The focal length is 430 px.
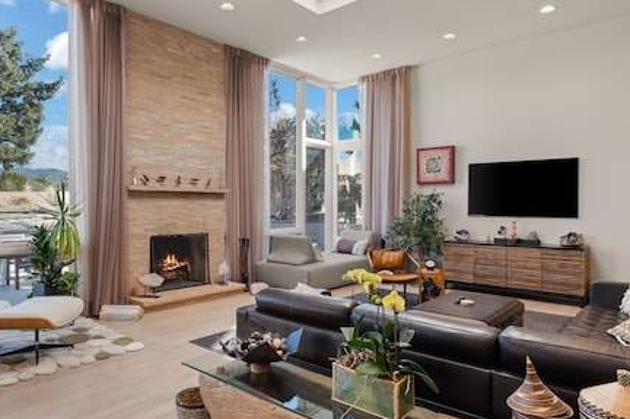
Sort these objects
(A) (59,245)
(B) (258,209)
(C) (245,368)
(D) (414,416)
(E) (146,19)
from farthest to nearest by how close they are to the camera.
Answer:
(B) (258,209)
(E) (146,19)
(A) (59,245)
(C) (245,368)
(D) (414,416)

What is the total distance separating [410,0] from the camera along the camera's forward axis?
15.6 feet

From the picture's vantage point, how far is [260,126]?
6.56 metres

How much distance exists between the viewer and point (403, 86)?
7.12 m

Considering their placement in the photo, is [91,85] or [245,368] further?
[91,85]

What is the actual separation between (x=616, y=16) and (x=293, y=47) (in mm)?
3979

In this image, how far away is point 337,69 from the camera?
23.9 ft

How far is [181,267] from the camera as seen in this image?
5627mm

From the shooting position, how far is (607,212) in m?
5.56

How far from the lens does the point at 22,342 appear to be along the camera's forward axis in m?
3.59

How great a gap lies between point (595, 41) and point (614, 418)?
5787 millimetres

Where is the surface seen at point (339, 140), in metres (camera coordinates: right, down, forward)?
(0.43, -1.31, 8.23)

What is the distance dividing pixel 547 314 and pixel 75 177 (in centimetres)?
547

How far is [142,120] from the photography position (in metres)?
5.07

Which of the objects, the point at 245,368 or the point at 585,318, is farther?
the point at 585,318

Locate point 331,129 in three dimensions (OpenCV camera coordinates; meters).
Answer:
(0.29, -1.55, 8.27)

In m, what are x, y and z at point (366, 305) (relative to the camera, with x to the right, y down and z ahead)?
(0.26, 0.49, 2.22)

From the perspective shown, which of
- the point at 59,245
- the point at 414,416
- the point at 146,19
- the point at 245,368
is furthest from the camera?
the point at 146,19

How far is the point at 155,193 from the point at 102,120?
1.07m

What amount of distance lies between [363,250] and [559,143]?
10.1 ft

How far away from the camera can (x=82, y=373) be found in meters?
3.04

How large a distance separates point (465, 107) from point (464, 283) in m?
2.63

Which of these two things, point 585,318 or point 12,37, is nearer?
point 585,318
